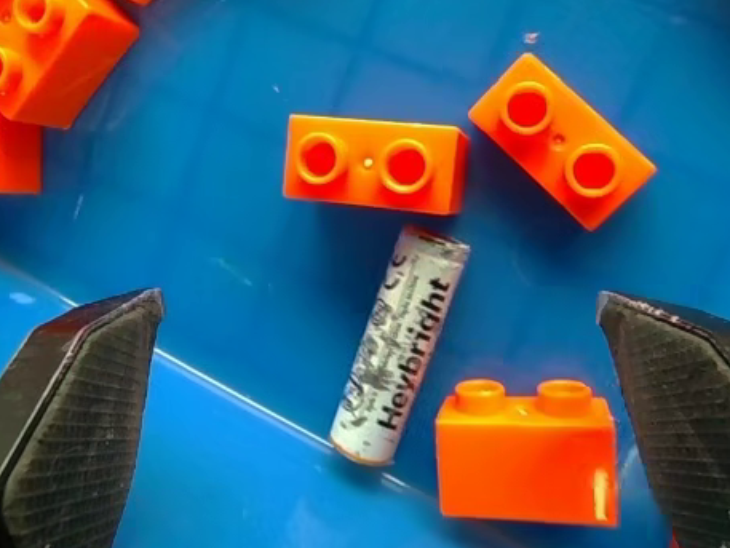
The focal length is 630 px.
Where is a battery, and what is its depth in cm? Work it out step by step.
Position in the image: (427, 266)
Endpoints: (355, 461), (437, 236)
Size in pixels = √((437 − 355)² + (461 − 236)²) = 239 px
Actual size ≈ 5.0 cm
Distance from the camera = focal length × actual size / size in pixels = 630 × 5.0 / 239 = 13.2 cm
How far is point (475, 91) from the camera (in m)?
0.130
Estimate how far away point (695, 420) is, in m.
0.077
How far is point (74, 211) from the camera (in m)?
0.162
